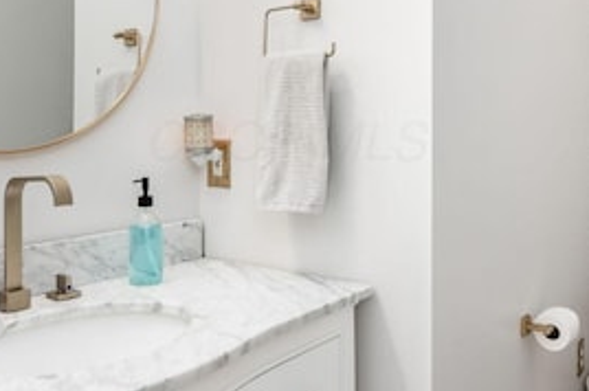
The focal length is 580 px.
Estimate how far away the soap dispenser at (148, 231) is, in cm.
129.8
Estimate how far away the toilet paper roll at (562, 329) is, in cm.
157.4
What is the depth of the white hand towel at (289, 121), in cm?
130.7
